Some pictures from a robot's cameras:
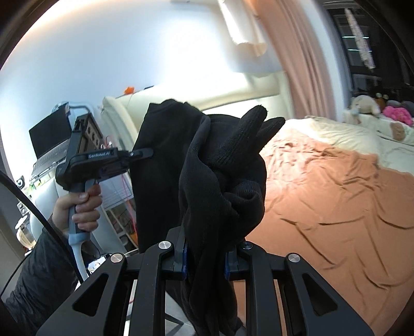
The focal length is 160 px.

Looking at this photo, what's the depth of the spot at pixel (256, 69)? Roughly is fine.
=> about 987 millimetres
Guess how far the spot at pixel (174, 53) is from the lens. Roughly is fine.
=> about 737 millimetres
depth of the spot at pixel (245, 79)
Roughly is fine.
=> about 890 millimetres
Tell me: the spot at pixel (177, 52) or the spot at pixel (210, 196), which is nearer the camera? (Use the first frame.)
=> the spot at pixel (210, 196)
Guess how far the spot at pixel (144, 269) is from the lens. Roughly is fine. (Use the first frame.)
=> about 57 millimetres
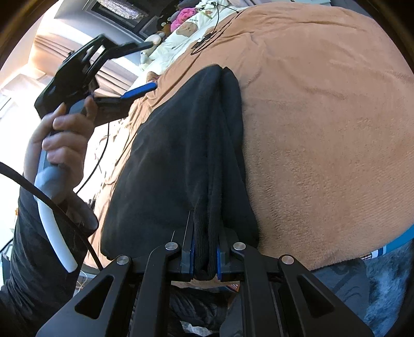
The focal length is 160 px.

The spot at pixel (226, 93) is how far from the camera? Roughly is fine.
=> about 175 millimetres
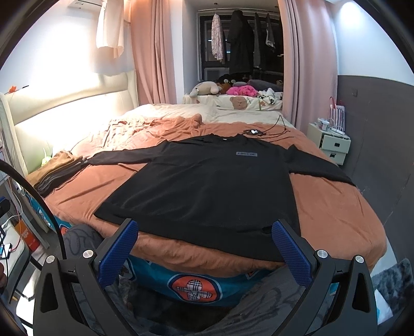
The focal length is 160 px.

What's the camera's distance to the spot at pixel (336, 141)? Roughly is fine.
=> about 1011 millimetres
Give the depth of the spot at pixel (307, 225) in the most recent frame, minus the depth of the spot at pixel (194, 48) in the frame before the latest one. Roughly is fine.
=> -175 millimetres
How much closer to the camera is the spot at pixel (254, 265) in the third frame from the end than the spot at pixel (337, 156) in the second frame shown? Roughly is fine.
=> 27 millimetres
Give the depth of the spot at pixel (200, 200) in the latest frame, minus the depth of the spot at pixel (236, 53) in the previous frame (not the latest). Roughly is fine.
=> 123 millimetres
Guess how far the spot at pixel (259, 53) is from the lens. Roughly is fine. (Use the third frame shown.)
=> about 1713 millimetres
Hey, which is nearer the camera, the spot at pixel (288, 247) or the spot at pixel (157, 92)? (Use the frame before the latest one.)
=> the spot at pixel (288, 247)
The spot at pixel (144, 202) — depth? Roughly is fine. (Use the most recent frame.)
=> about 370 millimetres
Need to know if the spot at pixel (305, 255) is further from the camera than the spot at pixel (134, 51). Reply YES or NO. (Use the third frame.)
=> NO
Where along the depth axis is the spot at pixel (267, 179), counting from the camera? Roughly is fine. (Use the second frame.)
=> about 121 millimetres
